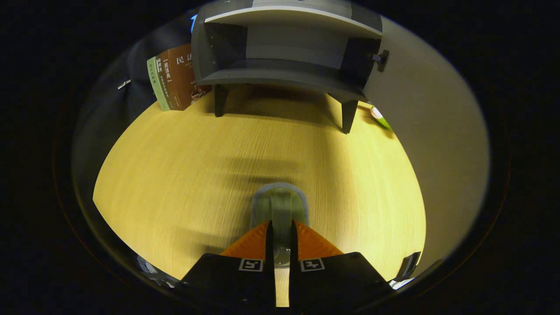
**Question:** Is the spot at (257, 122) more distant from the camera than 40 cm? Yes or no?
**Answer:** No.

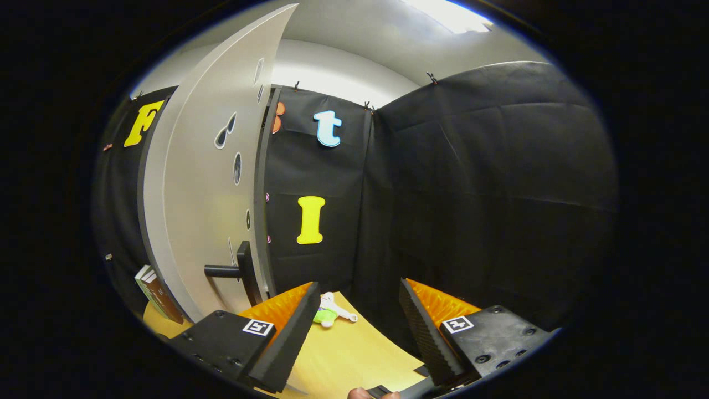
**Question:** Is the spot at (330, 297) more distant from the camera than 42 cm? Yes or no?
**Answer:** Yes.

